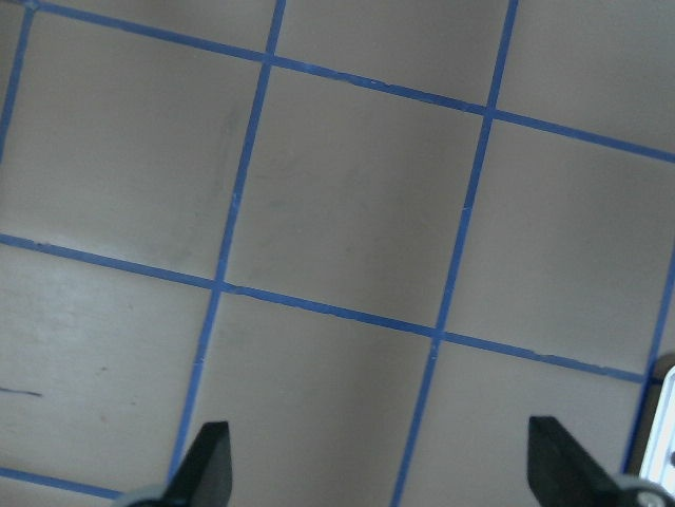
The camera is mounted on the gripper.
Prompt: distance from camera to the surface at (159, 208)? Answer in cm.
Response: 50.4

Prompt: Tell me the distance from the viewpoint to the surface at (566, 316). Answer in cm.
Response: 52.9

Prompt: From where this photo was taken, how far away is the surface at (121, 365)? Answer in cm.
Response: 50.9

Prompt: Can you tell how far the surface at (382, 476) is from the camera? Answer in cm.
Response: 52.7

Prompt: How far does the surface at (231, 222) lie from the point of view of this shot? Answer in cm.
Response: 50.8

